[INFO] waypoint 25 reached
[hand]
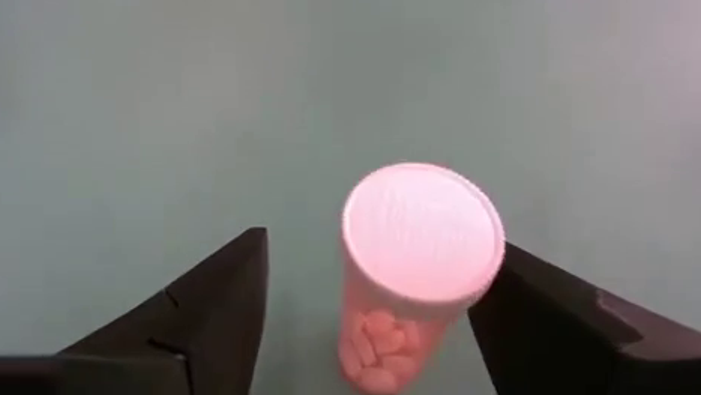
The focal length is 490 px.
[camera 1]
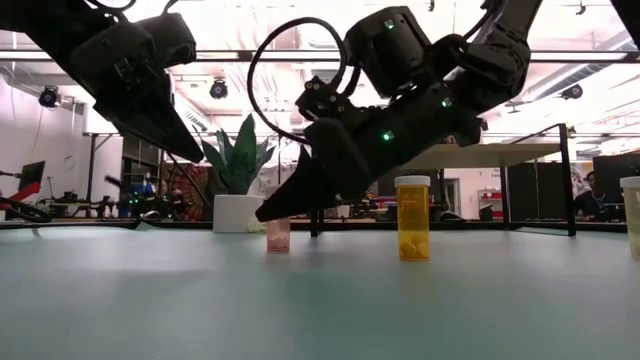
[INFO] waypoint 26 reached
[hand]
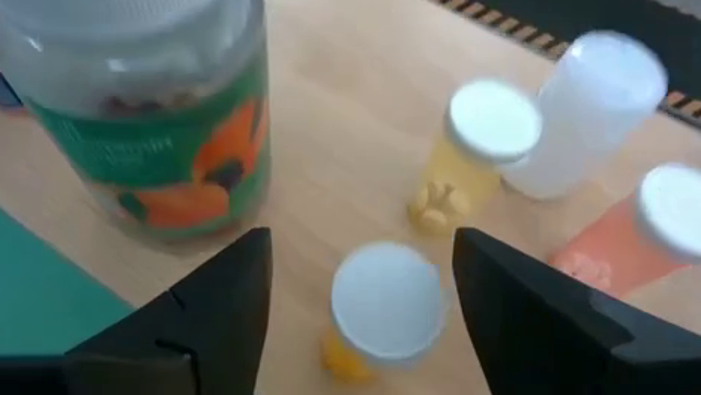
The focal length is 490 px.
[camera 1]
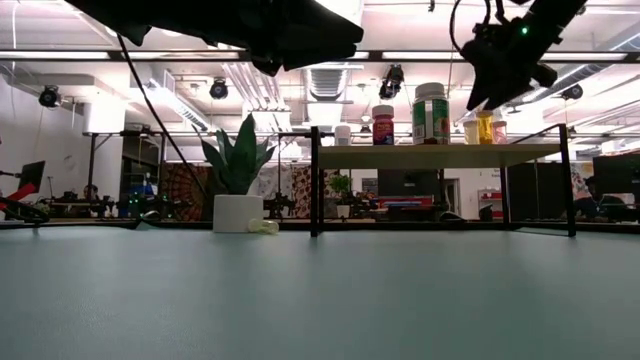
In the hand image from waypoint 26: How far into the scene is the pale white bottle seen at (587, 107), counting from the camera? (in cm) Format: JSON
{"estimate_cm": 16.1}

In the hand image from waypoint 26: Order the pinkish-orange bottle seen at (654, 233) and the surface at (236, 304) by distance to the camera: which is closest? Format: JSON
{"estimate": "surface at (236, 304)"}

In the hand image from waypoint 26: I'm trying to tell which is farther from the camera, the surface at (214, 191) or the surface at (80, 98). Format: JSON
{"estimate": "surface at (214, 191)"}

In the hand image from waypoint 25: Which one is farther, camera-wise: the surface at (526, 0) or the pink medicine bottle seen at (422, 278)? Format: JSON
{"estimate": "surface at (526, 0)"}

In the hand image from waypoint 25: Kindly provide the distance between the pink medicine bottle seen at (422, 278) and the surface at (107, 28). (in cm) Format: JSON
{"estimate_cm": 19.9}

